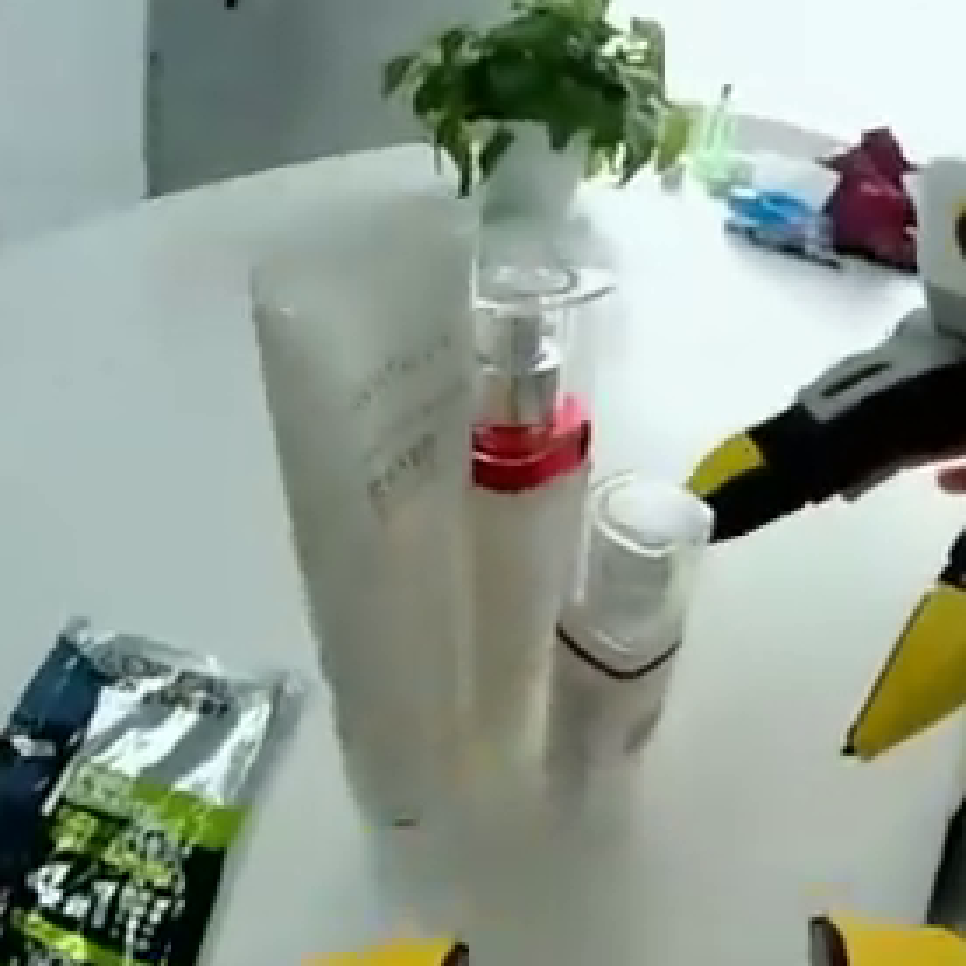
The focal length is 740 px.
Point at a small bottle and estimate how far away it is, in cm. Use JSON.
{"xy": [624, 621], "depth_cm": 18.1}
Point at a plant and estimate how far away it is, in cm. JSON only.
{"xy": [561, 64], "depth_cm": 71.8}
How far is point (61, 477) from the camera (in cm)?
35.0
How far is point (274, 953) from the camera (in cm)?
19.1
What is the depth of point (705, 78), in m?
1.98
